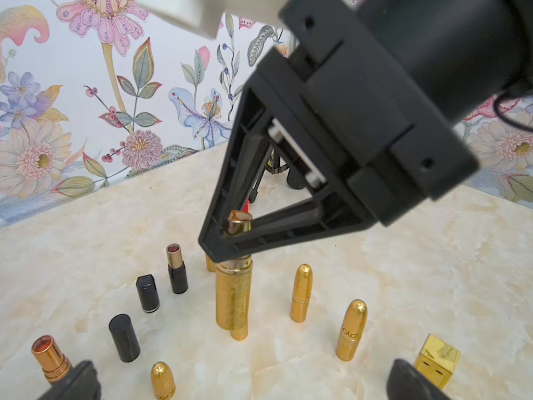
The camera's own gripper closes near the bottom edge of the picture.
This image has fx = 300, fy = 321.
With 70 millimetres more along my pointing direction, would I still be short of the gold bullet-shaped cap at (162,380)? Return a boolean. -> true
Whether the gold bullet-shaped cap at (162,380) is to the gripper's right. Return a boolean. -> false
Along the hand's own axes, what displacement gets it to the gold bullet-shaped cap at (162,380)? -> 71 millimetres to the left; 155 millimetres down; 107 millimetres forward
